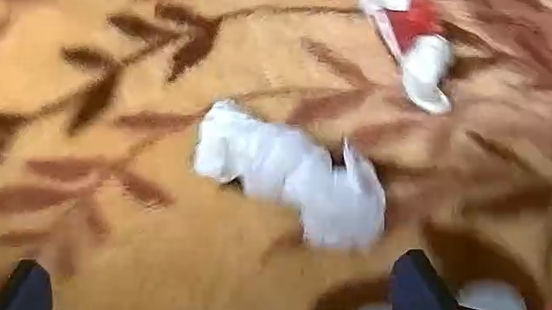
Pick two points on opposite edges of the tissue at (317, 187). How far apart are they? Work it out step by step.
True size ≈ 9.3 cm
Opposite edges: (205, 116), (383, 230)
Apparent size = √((383 - 205)² + (230 - 116)²) = 211 px
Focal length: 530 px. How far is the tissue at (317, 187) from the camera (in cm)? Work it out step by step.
Depth = focal length × true size / apparent size = 530 × 9.3 / 211 = 23.4 cm
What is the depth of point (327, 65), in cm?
29.0
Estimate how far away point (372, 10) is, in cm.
28.9
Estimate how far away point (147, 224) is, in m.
0.24
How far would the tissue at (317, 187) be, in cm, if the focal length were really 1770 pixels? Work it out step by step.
Depth = focal length × true size / apparent size = 1770 × 9.3 / 211 = 78.0 cm
